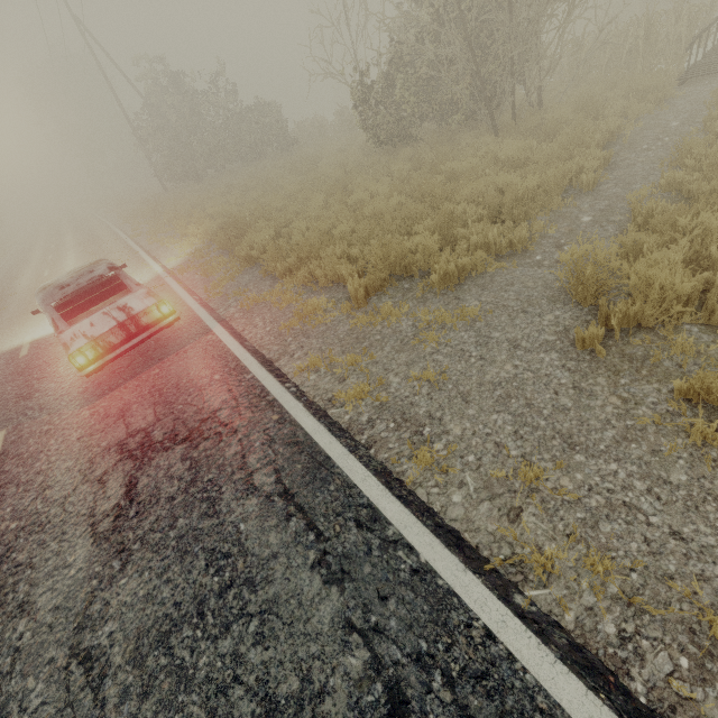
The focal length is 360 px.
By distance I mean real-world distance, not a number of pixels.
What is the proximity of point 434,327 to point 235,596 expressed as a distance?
362cm

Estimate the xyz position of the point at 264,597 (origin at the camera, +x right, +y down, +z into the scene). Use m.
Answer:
(-0.70, 1.76, 2.64)

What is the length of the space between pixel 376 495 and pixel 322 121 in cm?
2744

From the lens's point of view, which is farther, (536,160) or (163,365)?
(536,160)

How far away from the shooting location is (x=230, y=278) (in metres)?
8.92

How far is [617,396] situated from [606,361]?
47cm

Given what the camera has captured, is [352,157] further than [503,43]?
Yes

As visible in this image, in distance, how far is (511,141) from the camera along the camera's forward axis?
30.7 feet

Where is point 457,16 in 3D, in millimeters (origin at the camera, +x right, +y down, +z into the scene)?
(3027, -10569, 11070)

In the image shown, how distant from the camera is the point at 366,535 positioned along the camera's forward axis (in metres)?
2.81

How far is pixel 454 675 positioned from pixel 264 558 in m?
1.57

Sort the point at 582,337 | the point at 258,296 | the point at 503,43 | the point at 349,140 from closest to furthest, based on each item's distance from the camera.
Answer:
1. the point at 582,337
2. the point at 258,296
3. the point at 503,43
4. the point at 349,140

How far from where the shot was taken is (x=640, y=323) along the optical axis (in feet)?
12.7

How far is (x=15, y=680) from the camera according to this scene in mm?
2676

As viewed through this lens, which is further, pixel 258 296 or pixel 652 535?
pixel 258 296

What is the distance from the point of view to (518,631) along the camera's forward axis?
6.98 ft

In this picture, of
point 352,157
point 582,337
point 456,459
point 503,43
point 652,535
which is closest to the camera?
point 652,535

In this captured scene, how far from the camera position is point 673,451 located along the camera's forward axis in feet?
9.05

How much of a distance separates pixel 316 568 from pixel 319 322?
3863mm

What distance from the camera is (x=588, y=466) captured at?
9.46 ft

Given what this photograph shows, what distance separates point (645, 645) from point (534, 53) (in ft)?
45.3

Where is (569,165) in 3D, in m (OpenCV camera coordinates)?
(4.36, -4.01, 7.44)

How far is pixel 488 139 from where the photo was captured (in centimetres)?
1043
